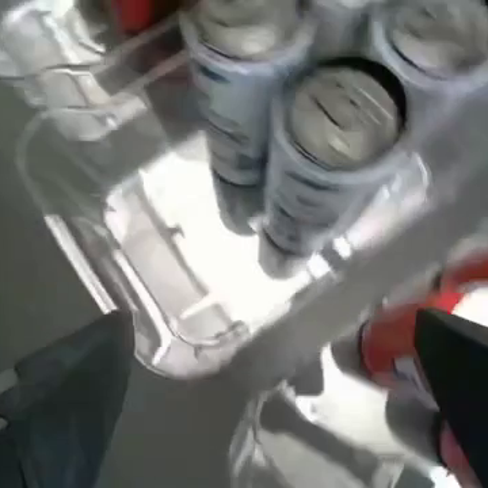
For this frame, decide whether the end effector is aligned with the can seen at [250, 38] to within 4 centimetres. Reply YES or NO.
NO.
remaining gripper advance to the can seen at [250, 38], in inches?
About 4.4 inches.
